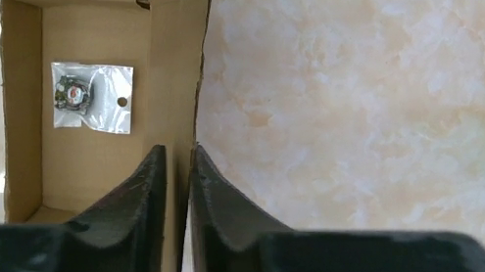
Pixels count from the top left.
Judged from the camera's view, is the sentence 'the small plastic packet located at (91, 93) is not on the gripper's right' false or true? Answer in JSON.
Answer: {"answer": "true"}
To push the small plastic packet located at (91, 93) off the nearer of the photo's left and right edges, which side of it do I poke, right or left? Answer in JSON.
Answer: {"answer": "right"}
